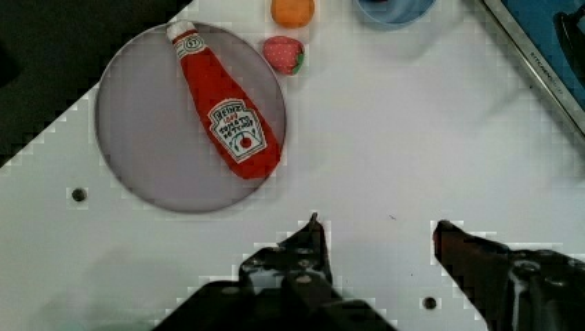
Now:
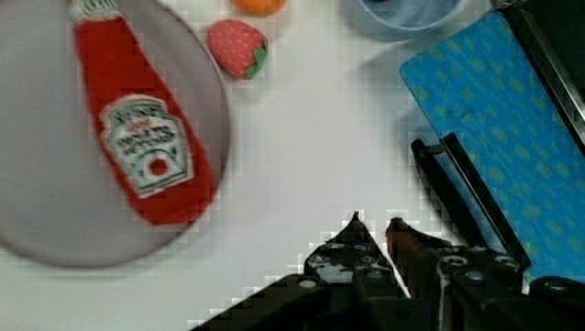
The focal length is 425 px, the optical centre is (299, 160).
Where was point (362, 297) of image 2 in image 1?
on the gripper
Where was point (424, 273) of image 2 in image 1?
on the gripper
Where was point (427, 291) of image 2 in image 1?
on the gripper
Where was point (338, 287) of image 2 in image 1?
on the gripper
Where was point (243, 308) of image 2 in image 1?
on the gripper
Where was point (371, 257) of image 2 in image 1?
on the gripper
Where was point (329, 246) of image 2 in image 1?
on the gripper
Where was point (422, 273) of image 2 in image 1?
on the gripper
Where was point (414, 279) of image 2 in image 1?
on the gripper
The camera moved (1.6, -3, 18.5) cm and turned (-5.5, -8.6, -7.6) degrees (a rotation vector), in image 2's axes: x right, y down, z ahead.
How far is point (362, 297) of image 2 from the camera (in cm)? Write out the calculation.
In image 1: it moves with the camera, so can't triangulate
Estimated depth ≈ 9.5 cm
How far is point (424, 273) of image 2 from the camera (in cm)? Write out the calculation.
In image 1: it moves with the camera, so can't triangulate
Estimated depth ≈ 14.3 cm
